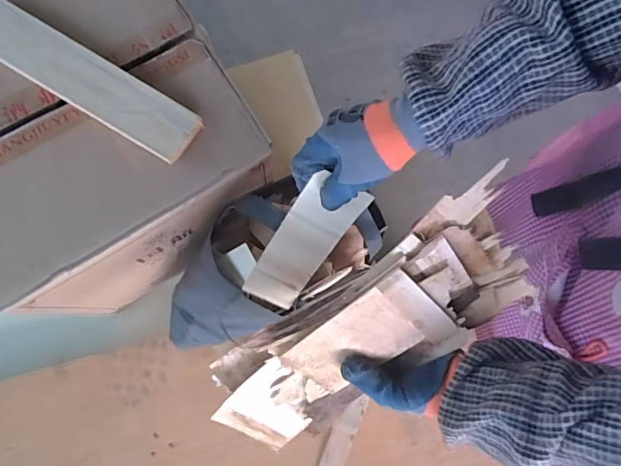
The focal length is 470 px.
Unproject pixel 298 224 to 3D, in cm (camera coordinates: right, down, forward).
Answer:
(-1.2, -0.9, 49.0)

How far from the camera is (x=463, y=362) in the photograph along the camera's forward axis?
1.385 feet

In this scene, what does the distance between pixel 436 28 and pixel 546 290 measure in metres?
1.071

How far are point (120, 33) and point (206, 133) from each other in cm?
14.8

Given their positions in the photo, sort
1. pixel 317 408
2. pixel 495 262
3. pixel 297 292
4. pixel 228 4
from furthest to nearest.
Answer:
pixel 228 4, pixel 297 292, pixel 317 408, pixel 495 262

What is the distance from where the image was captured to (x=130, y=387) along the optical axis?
2.430 ft

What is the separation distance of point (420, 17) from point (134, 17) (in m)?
1.127

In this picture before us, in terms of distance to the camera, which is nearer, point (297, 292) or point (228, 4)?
point (297, 292)

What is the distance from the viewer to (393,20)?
1.421m

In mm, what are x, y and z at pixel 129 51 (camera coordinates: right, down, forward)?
(-199, -199, 514)

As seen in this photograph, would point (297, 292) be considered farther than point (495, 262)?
Yes

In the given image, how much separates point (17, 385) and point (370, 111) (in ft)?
2.235

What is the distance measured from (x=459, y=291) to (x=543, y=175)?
0.294m

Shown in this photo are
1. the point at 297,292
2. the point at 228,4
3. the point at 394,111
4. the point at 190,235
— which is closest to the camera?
the point at 394,111

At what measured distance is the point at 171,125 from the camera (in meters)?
0.486

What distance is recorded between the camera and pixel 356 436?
0.742 metres

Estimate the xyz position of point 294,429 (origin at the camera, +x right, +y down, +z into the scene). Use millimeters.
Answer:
(-17, 214, 508)

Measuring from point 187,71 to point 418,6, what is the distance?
1.144 metres

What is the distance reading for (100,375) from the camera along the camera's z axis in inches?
29.20

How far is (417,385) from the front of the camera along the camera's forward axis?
0.435 meters

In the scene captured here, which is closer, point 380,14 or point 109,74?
point 109,74

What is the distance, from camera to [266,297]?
1.830ft

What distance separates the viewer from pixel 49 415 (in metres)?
0.722
